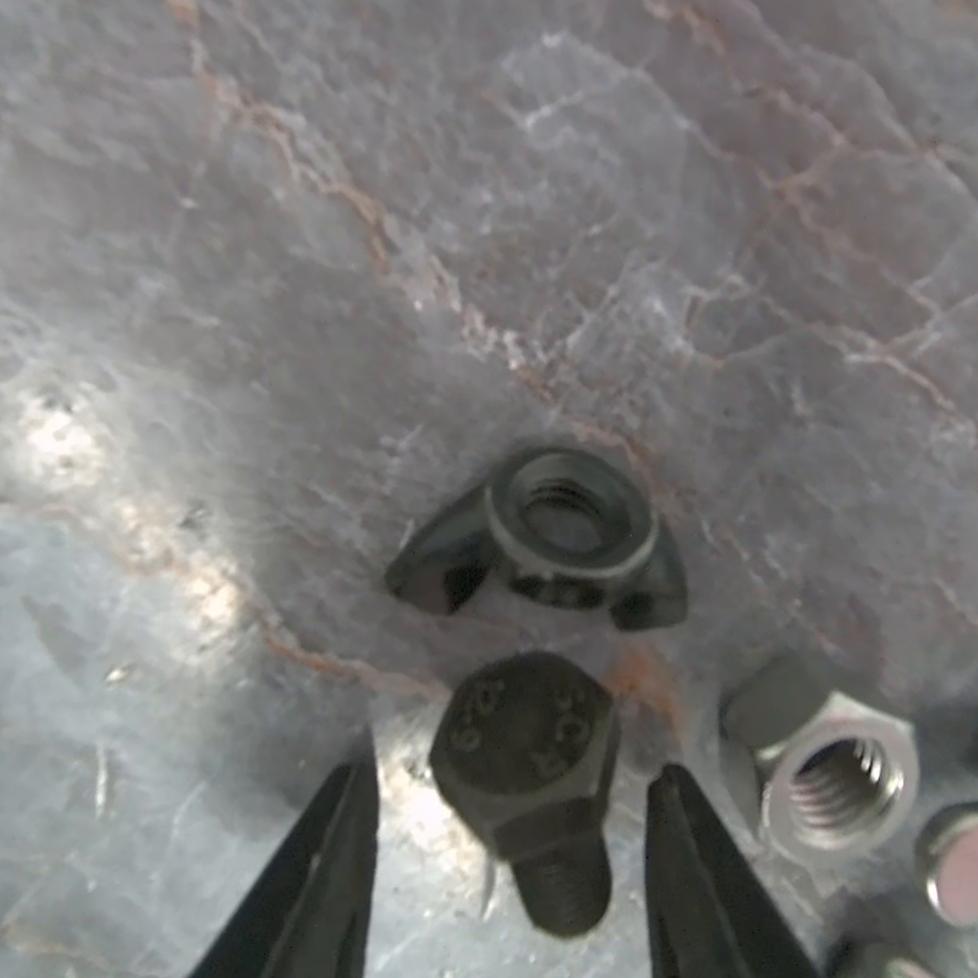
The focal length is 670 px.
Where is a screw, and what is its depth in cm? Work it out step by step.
Pixel: (530, 796)
Edge pixels: (438, 788), (609, 798)
Apparent span = sqrt((609 - 438)^2 + (798 - 788)^2) = 171 px
Physical span ≈ 2.1 cm
Depth = focal length * physical span / apparent span = 670 * 2.1 / 171 = 8.2 cm
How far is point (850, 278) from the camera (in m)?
0.089
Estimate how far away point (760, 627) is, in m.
0.099
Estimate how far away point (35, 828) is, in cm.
9.1
